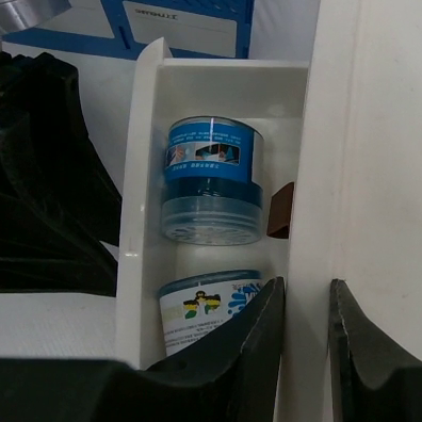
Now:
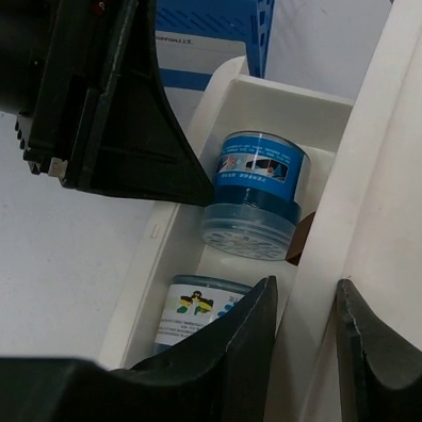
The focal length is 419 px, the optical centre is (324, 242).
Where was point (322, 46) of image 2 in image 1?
[306, 22]
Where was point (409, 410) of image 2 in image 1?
on the gripper
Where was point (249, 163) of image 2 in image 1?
moved
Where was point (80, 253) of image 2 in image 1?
hidden
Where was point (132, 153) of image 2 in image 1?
moved
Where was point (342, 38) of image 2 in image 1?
hidden
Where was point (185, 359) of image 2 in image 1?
on the gripper
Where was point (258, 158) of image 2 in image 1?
moved
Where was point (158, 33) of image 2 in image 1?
[138, 5]
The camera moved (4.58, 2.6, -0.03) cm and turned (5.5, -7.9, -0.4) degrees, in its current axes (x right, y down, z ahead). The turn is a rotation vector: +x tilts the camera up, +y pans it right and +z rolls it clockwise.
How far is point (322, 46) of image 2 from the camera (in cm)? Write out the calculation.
Match in image 1: (306, 22)
Lens distortion: small
With the camera's turn undone = (306, 22) rotated by (-5.5, 7.9, 0.4) degrees = (365, 70)
Disparity in x = 365 − 322 = 43 px
Pixels from centre = 365 − 324 = 41 px
Depth = (focal length × move right − pixels from centre × move ahead) / disparity = (419 × 4.58 − 41 × (-0.03)) / 43 = (1919.02 − (-1.23)) / 43 = 1920.25 / 43 = 44.7 cm
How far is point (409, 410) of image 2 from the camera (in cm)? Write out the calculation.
Match in image 1: it moves with the camera, so can't triangulate
Estimated depth ≈ 4.3 cm
